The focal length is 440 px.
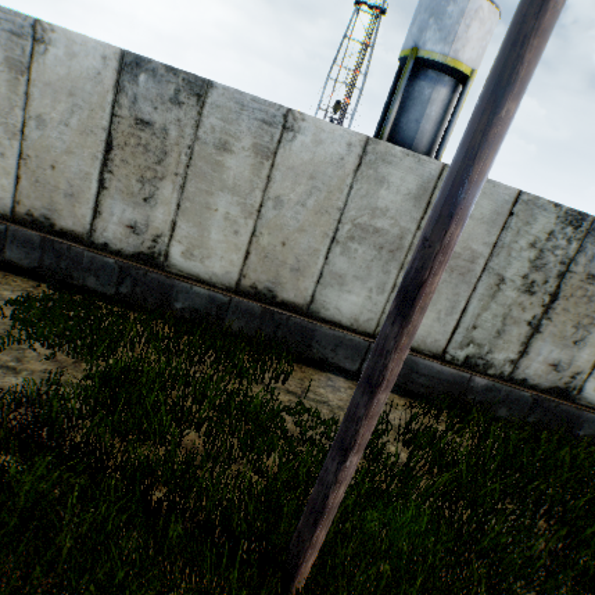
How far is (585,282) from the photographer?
23.2ft

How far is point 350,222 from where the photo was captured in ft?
22.6

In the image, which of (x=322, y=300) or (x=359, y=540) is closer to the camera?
(x=359, y=540)

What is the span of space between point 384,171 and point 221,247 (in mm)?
2774

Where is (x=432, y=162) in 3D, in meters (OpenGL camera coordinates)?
(1.99, 1.99, -6.60)

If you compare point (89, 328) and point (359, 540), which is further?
point (89, 328)

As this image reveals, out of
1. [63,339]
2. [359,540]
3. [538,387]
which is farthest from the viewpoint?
[538,387]

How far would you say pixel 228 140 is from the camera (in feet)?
21.6

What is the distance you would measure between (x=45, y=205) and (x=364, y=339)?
551 centimetres

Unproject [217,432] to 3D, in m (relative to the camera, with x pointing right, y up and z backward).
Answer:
(-0.86, -1.43, -4.70)

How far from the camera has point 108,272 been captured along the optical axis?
719 cm

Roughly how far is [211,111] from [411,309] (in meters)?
5.09

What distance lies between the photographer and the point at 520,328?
24.0 feet

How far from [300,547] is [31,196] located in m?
6.50

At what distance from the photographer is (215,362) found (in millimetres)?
5871

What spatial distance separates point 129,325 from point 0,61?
4.20m

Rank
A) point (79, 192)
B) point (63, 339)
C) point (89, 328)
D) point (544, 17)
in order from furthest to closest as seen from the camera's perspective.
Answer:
1. point (79, 192)
2. point (89, 328)
3. point (63, 339)
4. point (544, 17)

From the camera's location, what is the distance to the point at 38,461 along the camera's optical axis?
3.39m

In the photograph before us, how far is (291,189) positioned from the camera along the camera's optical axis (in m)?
6.76

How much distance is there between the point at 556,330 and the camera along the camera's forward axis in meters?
7.32

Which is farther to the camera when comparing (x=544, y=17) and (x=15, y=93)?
(x=15, y=93)

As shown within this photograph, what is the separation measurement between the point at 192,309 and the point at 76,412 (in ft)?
9.41

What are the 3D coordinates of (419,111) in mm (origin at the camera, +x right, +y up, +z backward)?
(6238, 9526, -22840)
